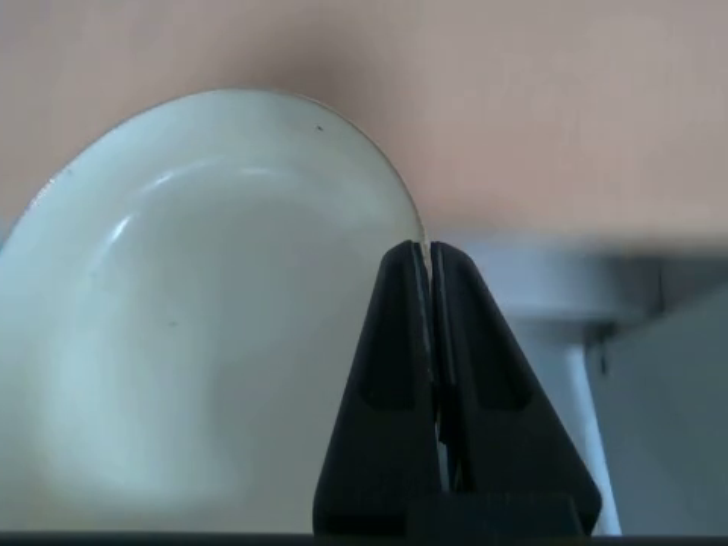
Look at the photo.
farther from camera: the spot at (103, 363) or the spot at (14, 519)? -> the spot at (103, 363)
Along the viewing direction, how far away is the dish at (194, 317)? Report lengths in metres. -> 0.152 m
If I'm looking through this camera, how far away is the spot at (382, 197)? Report lengths in metres. -> 0.139 m
How far does the spot at (343, 352) lie from the point of view of this shot? Report lengths in metres. -> 0.138 m
The spot at (21, 439) is how far from the camera? Report lengths in metres. -> 0.140 m
the depth at the spot at (217, 346)? Report lengths in metres. -> 0.149 m
